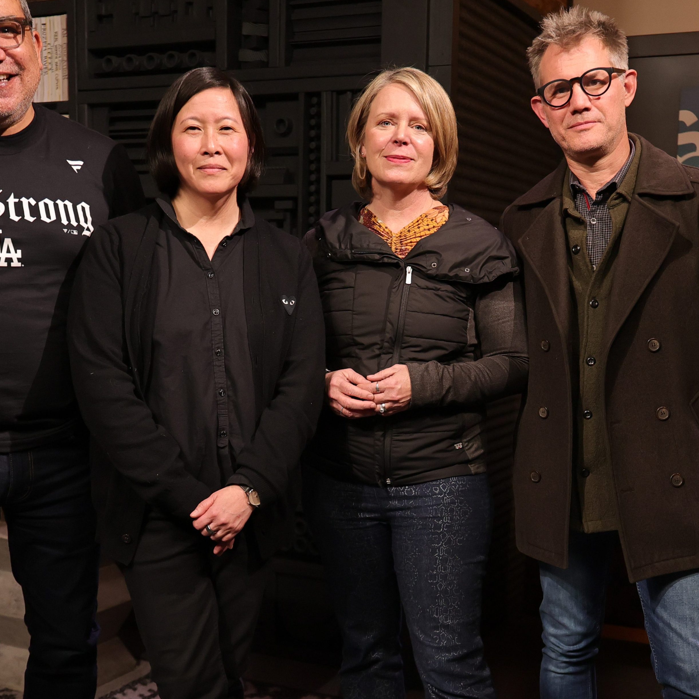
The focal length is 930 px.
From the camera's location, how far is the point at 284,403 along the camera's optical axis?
1.95 m

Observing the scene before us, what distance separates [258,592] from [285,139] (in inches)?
66.4

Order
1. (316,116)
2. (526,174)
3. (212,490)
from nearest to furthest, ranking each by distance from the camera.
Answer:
(212,490)
(316,116)
(526,174)

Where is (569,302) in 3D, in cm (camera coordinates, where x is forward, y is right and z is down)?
(202, 47, -10)

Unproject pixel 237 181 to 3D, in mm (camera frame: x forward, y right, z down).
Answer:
(1997, -239, -360)

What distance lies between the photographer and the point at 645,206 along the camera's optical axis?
196 cm

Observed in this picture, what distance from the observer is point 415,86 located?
6.86 ft

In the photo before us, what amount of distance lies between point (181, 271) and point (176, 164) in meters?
0.25

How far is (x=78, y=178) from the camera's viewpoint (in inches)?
85.1

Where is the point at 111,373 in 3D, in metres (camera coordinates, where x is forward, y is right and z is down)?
(1.86, -0.48, 0.05)

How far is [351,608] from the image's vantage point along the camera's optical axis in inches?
84.7

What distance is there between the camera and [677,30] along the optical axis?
3740 millimetres

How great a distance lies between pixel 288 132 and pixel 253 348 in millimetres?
1420

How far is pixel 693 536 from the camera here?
192 cm

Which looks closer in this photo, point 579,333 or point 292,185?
point 579,333

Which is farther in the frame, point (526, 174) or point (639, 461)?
point (526, 174)

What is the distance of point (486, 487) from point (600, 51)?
966 mm

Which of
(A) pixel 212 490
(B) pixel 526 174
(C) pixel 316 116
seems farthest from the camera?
(B) pixel 526 174

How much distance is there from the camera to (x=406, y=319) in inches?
80.4

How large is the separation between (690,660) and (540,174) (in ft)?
7.81

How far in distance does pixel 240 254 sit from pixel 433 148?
0.51 metres

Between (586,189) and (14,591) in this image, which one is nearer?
(586,189)

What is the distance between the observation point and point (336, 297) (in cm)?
212
